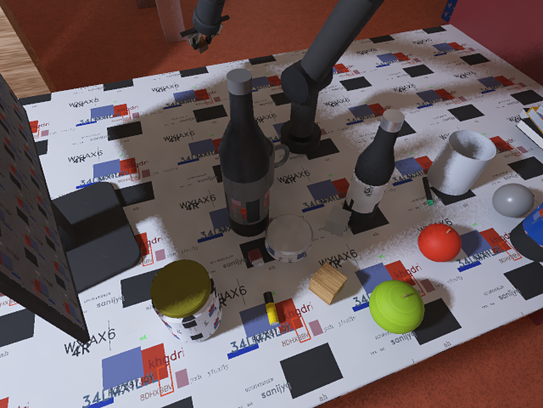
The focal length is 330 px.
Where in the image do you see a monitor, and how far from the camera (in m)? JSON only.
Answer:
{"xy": [37, 234], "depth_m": 0.375}

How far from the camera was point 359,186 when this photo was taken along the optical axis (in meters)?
0.549

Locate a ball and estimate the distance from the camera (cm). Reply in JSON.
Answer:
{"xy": [512, 200], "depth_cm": 59.9}

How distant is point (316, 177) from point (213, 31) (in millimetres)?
401

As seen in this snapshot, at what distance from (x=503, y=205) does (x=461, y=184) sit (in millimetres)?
79

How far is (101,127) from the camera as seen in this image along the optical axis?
786 mm

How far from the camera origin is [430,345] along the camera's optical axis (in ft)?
1.621

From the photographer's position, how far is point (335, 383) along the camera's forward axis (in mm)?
461

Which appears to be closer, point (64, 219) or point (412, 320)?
point (412, 320)

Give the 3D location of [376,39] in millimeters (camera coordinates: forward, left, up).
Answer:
(1072, -343, 537)

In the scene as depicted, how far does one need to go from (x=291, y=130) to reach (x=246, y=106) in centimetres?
32.3

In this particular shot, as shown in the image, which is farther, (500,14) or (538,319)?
(538,319)

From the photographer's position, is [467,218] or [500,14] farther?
[500,14]

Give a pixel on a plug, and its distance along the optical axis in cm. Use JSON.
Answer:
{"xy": [255, 257], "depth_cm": 56.4}

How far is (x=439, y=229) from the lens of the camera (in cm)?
54.8

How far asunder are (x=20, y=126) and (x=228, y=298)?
44.1cm

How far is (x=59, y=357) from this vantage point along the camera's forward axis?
0.476 meters

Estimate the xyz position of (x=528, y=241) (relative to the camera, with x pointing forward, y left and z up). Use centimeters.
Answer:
(57.1, -44.7, -6.6)

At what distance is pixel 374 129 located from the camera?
2.613ft

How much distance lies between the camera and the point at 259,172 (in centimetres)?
47.9

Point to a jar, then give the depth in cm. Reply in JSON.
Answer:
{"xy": [186, 300], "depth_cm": 40.9}
